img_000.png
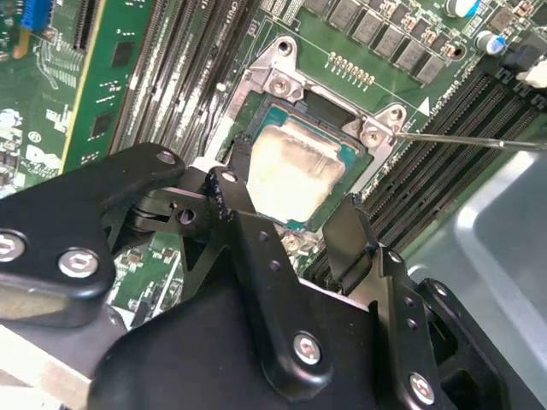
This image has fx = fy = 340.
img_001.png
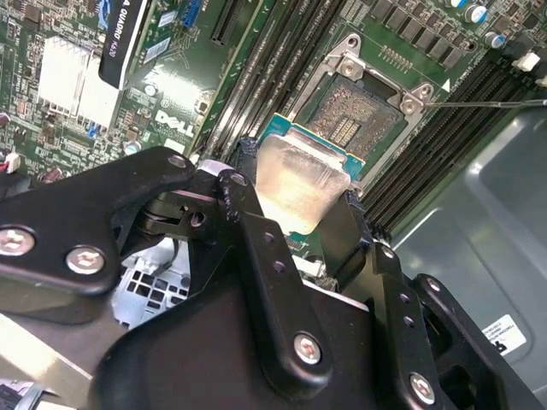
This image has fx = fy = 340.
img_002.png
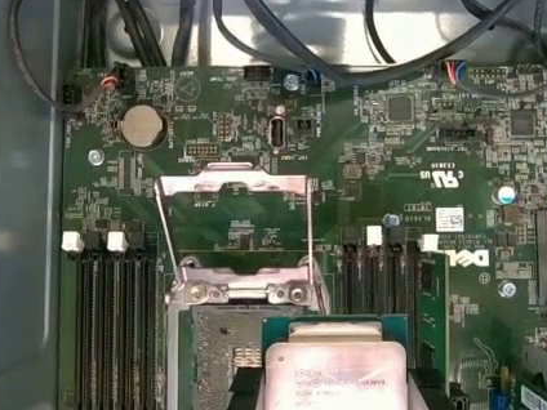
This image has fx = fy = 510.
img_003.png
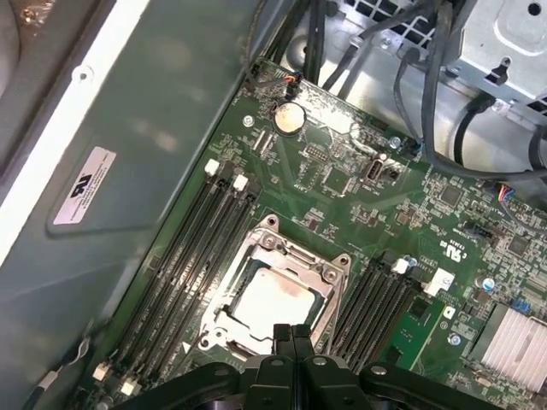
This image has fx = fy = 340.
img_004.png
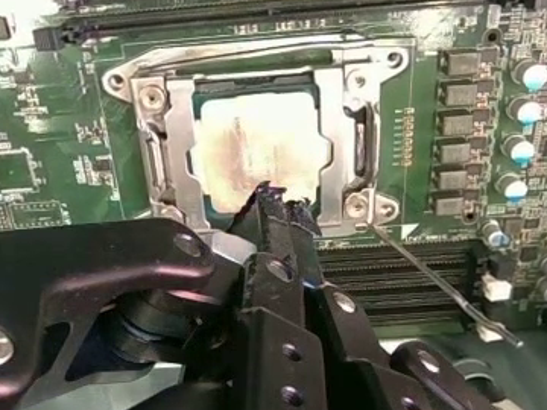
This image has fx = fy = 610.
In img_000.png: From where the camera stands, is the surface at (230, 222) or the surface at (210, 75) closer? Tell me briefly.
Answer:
Should be the surface at (230, 222).
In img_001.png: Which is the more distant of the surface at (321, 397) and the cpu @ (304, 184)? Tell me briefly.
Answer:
the cpu @ (304, 184)
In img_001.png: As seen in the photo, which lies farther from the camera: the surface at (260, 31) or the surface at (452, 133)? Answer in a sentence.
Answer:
My answer is the surface at (452, 133).
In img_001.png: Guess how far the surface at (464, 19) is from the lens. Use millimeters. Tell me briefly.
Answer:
184mm or so.
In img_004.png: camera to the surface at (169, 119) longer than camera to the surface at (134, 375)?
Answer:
Yes
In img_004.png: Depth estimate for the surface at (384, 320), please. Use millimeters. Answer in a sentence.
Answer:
That's 256mm.
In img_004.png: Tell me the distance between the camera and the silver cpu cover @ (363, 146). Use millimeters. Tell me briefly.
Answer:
218mm.
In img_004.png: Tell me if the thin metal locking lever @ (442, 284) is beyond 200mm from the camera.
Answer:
Yes
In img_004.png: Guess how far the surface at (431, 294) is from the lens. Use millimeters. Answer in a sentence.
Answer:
It's about 250mm away.
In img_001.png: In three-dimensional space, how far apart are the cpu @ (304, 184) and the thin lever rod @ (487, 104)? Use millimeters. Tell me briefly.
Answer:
Straight line: 146mm.
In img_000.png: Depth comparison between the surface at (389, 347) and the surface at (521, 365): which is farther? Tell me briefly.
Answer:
Looks like the surface at (521, 365).
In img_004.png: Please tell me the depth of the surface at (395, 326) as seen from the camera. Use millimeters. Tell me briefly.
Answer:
Depth: 258mm.
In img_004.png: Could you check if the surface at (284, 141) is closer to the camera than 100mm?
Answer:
No
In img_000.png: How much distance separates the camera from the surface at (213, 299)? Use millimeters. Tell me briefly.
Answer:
Roughly 70mm.
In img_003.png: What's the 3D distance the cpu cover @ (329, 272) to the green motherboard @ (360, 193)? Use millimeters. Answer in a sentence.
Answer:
That's roughly 57mm.
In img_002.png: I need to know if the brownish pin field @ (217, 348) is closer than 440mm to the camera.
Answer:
Yes
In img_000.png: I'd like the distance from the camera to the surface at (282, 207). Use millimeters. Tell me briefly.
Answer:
Depth: 166mm.
